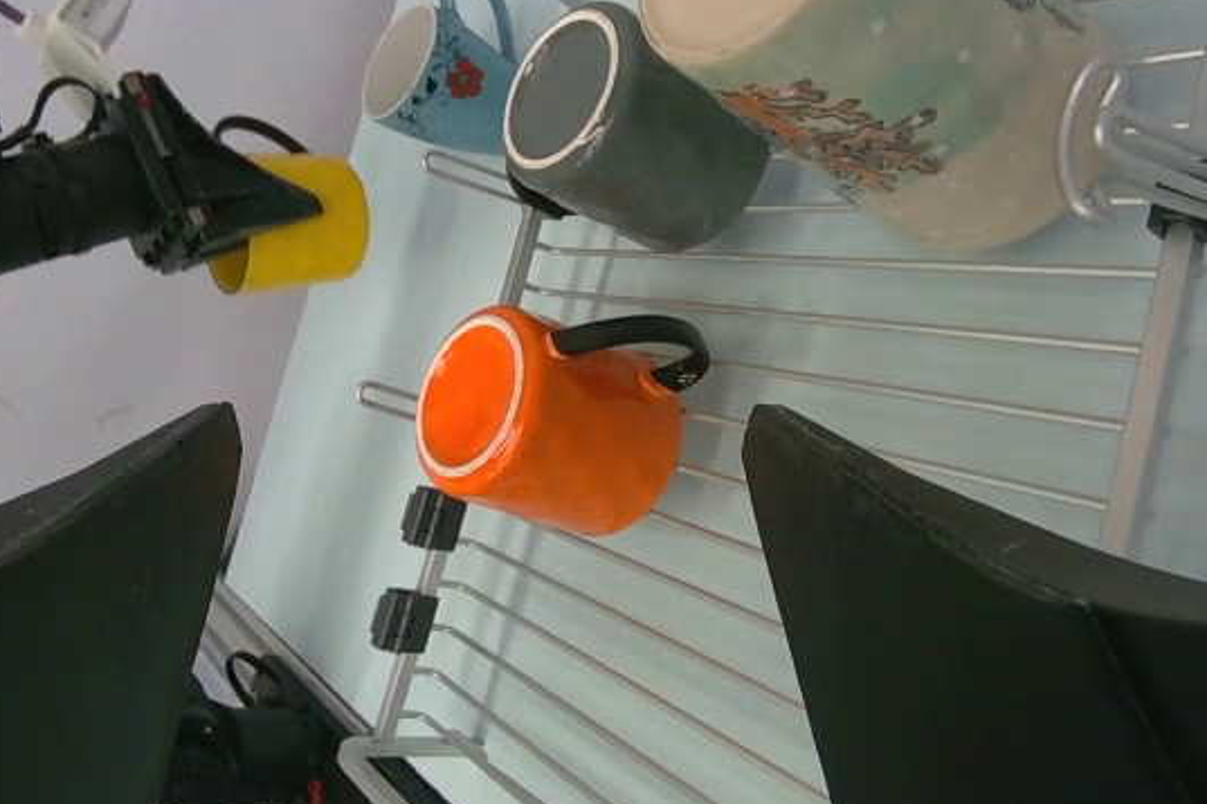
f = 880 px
If you ran np.flipud on the photo, which side would the yellow mug at column 320, row 248 appear on, right or left? Format: JSON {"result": "left"}
In a horizontally mirrored copy of this shot, the dark grey cup at column 614, row 135 sits on which side of the yellow mug at column 320, row 248, left or right? Format: JSON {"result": "left"}
